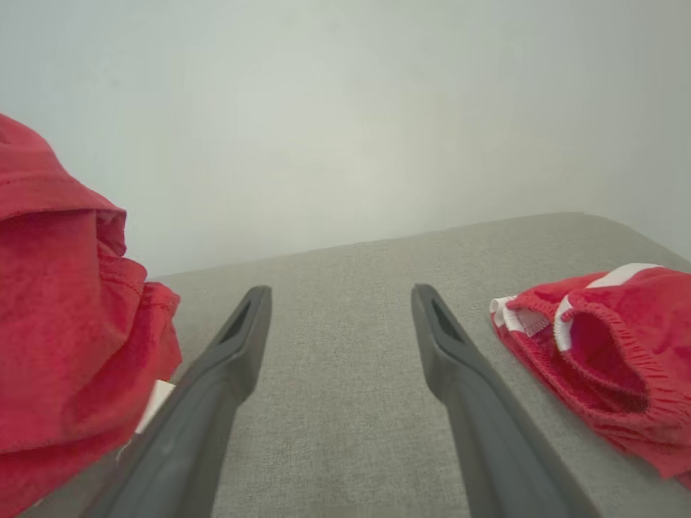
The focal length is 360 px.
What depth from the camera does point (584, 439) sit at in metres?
0.187

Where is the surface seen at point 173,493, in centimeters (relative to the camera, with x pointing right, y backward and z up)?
(-2.6, -5.2, -3.5)

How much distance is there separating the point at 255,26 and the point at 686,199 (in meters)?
0.732

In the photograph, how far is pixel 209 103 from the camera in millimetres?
498

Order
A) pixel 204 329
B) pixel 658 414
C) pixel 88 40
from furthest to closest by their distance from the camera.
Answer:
pixel 88 40, pixel 204 329, pixel 658 414

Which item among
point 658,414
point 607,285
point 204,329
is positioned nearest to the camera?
point 658,414

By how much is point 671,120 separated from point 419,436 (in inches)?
24.70

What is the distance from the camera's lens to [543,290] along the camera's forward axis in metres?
0.244

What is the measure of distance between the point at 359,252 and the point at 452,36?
0.321 meters

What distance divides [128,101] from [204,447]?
0.578m

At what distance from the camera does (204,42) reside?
0.463 meters

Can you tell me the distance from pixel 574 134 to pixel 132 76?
644mm

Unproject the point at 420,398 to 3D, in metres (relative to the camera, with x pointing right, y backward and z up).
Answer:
(0.048, -0.224, -0.089)

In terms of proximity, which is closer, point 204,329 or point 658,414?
point 658,414

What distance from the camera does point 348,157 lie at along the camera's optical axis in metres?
0.535

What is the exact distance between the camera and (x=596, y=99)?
496 mm

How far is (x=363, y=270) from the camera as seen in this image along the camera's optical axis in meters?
0.374

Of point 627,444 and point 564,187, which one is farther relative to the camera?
point 564,187

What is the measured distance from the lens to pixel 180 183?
551mm

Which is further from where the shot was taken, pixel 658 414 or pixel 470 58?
pixel 470 58

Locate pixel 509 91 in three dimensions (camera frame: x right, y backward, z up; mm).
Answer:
(233, -493, 239)

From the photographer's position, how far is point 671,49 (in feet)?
1.507

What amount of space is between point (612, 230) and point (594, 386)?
0.289m
